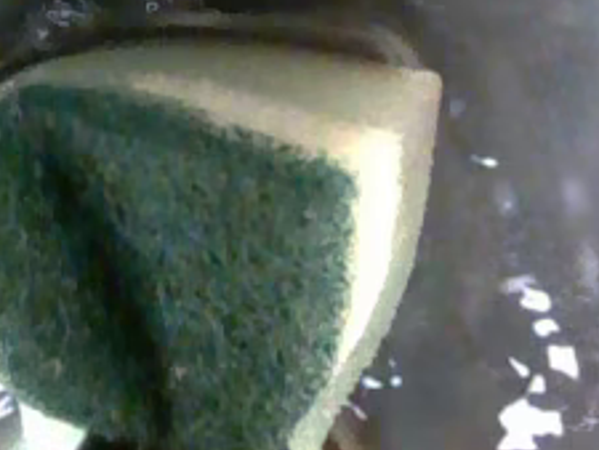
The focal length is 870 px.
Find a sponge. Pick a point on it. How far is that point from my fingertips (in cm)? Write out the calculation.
Where the fingertips would meet: at (179, 435), depth ≈ 9.5 cm
Sponge: at (145, 217), depth ≈ 7.5 cm
Ahead = object depth - fingertip depth = 7.5 - 9.5 = -2.0 cm
Right of the fingertips ≈ -0.3 cm
Down from the fingertips ≈ -2.6 cm
Total distance = √(ahead² + right² + down²) = √((-2.0)² + (-0.3)² + (-2.6)²) = 3.3 cm
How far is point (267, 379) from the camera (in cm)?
7.3
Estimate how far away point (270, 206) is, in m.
0.073
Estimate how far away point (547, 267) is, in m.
0.100
